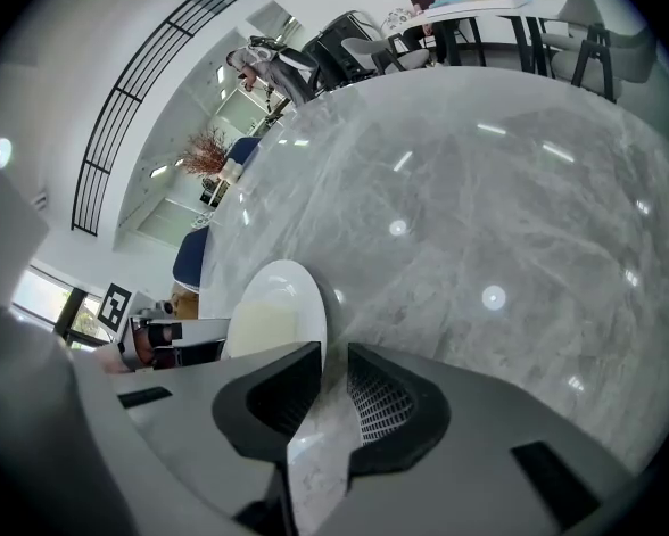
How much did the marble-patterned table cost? The photo can't show what the table cost.
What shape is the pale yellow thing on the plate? Roughly square
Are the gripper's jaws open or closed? Open, with a gap between them
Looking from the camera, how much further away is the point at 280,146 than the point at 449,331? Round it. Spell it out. Thirty-one centimetres
